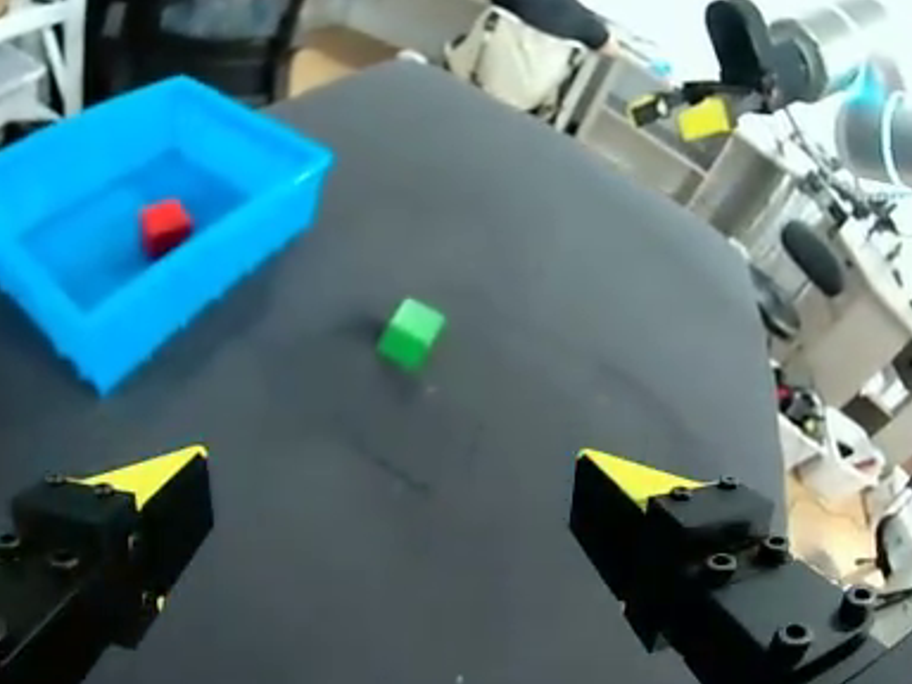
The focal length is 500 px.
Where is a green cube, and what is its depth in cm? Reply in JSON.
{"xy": [414, 326], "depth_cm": 32.5}
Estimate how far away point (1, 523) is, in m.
0.166
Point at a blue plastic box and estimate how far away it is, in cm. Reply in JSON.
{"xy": [51, 207], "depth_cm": 31.3}
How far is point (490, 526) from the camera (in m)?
0.265
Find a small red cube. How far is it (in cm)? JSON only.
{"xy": [167, 226], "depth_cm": 31.1}
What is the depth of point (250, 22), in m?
1.057
